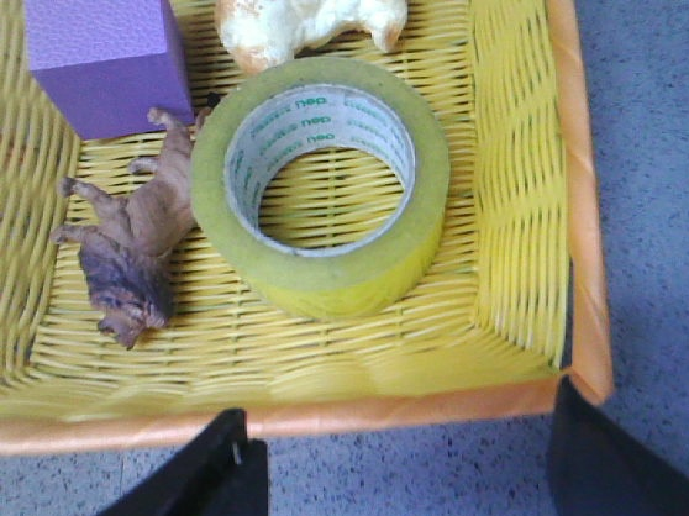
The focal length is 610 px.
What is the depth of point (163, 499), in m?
0.082
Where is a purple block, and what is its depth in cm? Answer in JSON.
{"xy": [105, 56], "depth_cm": 27.3}
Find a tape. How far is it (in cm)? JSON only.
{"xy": [305, 105], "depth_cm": 28.2}
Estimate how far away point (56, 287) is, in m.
0.300
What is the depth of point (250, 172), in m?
0.287
